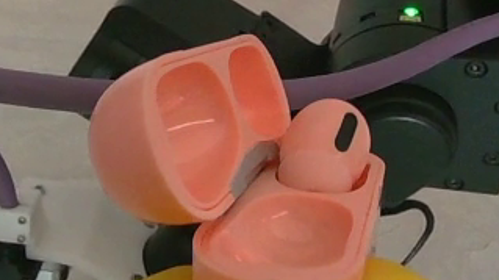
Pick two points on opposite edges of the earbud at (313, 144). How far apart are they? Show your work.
Physical size ≈ 1.5 cm
Opposite edges: (280, 141), (367, 150)
Size in pixels = √((367 - 280)² + (150 - 141)²) = 87 px
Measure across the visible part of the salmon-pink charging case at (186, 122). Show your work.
Physical size ≈ 2.2 cm
Opposite edges: (164, 55), (218, 216)
Size in pixels = √((218 - 164)² + (216 - 55)²) = 170 px
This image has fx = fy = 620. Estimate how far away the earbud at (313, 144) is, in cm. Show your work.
Depth = focal length · physical size / size in pixels = 620 · 1.5 / 87 = 10.7 cm
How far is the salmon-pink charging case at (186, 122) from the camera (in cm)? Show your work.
Depth = focal length · physical size / size in pixels = 620 · 2.2 / 170 = 8.0 cm
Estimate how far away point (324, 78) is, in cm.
17.9
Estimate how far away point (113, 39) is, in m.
0.217
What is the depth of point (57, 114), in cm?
46.5
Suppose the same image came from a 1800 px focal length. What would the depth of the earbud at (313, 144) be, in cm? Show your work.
Depth = focal length · physical size / size in pixels = 1800 · 1.5 / 87 = 31.0 cm
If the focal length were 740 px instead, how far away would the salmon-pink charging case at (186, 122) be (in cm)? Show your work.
Depth = focal length · physical size / size in pixels = 740 · 2.2 / 170 = 9.6 cm
